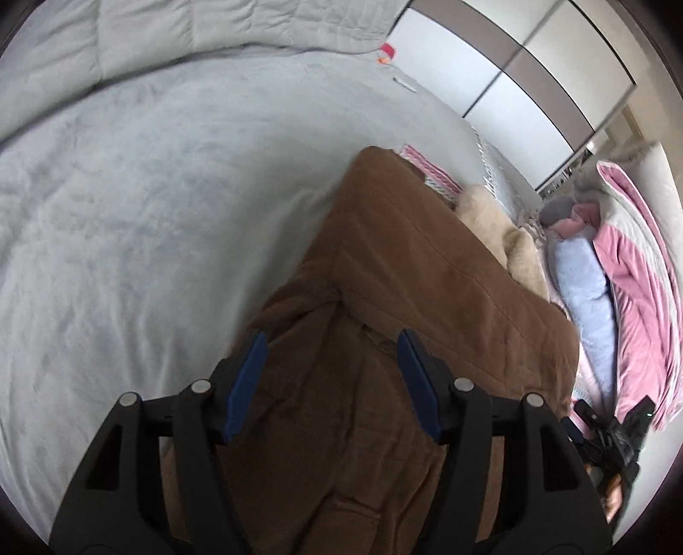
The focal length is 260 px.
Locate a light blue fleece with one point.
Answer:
[585, 282]

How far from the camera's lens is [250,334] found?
105 millimetres

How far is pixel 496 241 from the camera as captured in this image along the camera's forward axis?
0.368 metres

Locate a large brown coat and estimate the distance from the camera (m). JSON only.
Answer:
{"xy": [384, 273], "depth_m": 0.182}

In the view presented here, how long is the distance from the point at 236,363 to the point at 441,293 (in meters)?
0.168

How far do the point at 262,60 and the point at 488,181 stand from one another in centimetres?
61.0

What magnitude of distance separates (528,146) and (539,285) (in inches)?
70.70

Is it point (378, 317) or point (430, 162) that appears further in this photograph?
point (430, 162)

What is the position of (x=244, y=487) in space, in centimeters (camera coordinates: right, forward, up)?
(-4.4, 9.3, -10.9)

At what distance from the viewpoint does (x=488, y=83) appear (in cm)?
124.8

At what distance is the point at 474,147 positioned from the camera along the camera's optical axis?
26.34 inches

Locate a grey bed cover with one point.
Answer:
(150, 222)

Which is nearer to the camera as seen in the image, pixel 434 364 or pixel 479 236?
pixel 434 364

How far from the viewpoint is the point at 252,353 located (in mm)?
94

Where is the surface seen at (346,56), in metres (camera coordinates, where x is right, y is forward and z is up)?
(0.043, 0.582, 0.634)

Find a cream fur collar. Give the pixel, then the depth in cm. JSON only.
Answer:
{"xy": [508, 231], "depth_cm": 41.1}

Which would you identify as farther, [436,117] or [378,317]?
[436,117]

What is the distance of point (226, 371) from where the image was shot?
80mm

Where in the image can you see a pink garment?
(640, 290)

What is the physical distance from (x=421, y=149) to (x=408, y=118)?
0.124 m

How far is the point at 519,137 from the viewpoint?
138.9 cm

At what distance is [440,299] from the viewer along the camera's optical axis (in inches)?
7.72
